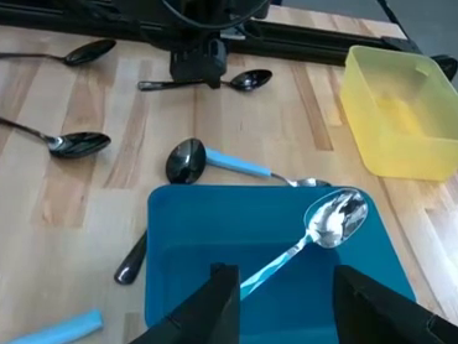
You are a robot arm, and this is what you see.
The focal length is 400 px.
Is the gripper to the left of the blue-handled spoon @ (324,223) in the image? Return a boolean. true
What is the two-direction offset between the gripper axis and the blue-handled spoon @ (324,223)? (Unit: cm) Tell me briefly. Go 4.4 centimeters right and 6.3 centimeters down.
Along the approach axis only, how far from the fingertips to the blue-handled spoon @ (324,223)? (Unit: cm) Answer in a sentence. The fingertips would draw even with the blue-handled spoon @ (324,223) after a forward move of 21.1 centimeters.
